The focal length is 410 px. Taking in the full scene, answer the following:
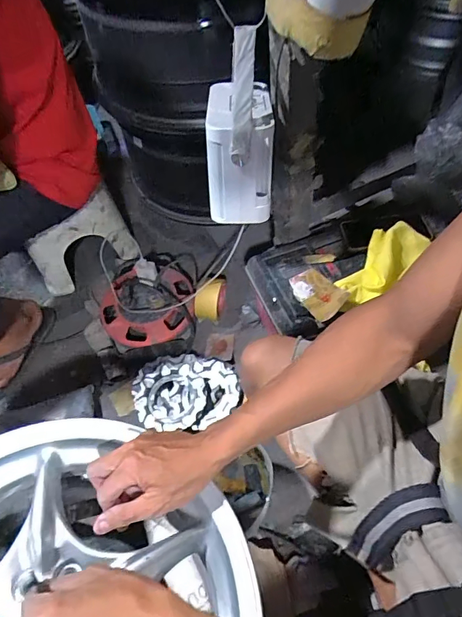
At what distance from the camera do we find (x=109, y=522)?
42.8cm

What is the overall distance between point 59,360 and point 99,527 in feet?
1.787

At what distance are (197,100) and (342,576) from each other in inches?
34.09

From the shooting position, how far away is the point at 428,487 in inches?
16.80

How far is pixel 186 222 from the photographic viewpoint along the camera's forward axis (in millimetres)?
1080

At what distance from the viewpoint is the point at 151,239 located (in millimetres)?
1057

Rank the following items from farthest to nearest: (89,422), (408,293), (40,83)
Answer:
(40,83)
(89,422)
(408,293)

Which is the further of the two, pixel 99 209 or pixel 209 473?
pixel 99 209

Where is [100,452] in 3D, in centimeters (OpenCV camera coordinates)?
(-16.1, 17.6, 51.2)

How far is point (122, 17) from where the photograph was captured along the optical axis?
0.700 metres

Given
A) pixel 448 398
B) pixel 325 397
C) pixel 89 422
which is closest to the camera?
pixel 448 398

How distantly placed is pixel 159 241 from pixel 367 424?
2.391 feet

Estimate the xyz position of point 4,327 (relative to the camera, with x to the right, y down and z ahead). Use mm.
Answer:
(-479, 39, 867)

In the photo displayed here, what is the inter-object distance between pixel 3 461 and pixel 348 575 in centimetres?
52.7

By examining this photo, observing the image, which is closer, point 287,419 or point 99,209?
point 287,419

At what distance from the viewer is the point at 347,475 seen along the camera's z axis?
531 mm

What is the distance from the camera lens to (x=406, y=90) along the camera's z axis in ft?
3.665

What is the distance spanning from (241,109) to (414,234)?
393 millimetres

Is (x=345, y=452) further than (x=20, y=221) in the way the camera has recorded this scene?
No

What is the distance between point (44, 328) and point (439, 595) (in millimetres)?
862

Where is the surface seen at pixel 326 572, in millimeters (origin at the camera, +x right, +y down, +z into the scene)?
(149, 408, 649)

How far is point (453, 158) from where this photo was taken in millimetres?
797

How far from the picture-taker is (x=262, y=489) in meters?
0.694
